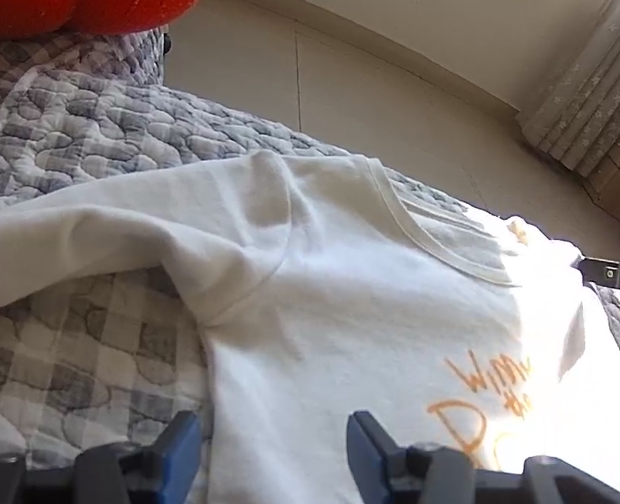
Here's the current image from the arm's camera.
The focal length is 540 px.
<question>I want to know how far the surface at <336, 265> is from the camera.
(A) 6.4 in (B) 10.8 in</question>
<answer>B</answer>
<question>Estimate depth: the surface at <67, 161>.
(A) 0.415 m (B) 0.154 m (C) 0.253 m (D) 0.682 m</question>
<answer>C</answer>
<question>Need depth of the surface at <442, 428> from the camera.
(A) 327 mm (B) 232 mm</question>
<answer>B</answer>
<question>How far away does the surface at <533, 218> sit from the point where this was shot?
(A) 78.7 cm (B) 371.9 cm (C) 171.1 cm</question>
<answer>C</answer>
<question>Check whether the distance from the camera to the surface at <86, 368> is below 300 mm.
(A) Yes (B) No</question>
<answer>A</answer>
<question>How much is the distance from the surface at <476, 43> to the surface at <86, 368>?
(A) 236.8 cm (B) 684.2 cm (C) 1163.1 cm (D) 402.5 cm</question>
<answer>A</answer>
